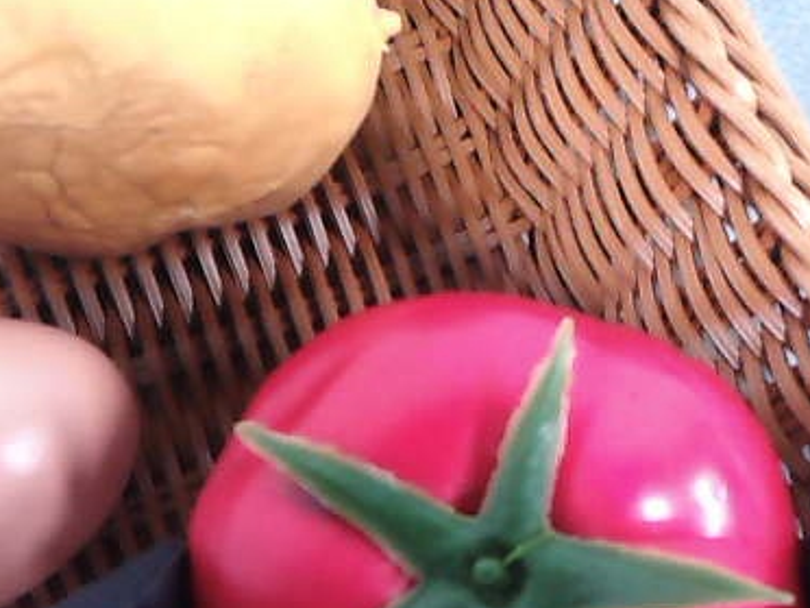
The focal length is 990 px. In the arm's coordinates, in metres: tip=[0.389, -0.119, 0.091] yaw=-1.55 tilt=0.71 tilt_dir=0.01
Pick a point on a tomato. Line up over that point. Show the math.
Tomato: pixel (508, 563)
Where the gripper would land: (510, 561)
Gap right in the image: about 0.000 m
Gap up in the image: about -0.002 m
Image right, in the arm's axes = (cos(yaw), sin(yaw)) = (cos(-1.55), sin(-1.55)) = (0.021, -1.000)
Image up, in the arm's axes = (-sin(yaw), cos(yaw)) = (1.000, 0.021)
Move = gap right * image right + gap up * image up = 0.000 * (0.021, -1.000) + (-0.002) * (1.000, 0.021) = (-0.002, 0.000) m
Target = tip + move = (0.389, -0.119) + (-0.002, 0.000) = (0.387, -0.119) m
Distance to move = sqrt((-0.002)^2 + 0.000^2) = 0.002 m
Lined up to begin with (within 0.02 m)? 0.002 < 0.02, so yes
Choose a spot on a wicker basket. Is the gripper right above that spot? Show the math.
Wicker basket: pixel (658, 127)
Where the gripper would land: (510, 561)
Gap right in the image: about 0.023 m
Gap up in the image: about 0.068 m
Image right, in the arm's axes = (cos(yaw), sin(yaw)) = (cos(-1.55), sin(-1.55)) = (0.021, -1.000)
Image up, in the arm's axes = (-sin(yaw), cos(yaw)) = (1.000, 0.021)
Move = gap right * image right + gap up * image up = 0.023 * (0.021, -1.000) + 0.068 * (1.000, 0.021) = (0.068, -0.022) m
Target = tip + move = (0.389, -0.119) + (0.068, -0.022) = (0.457, -0.141) m
Distance to move = sqrt(0.068^2 + (-0.022)^2) = 0.071 m
Lined up (within 0.02 m)? 0.071 >= 0.02, so no
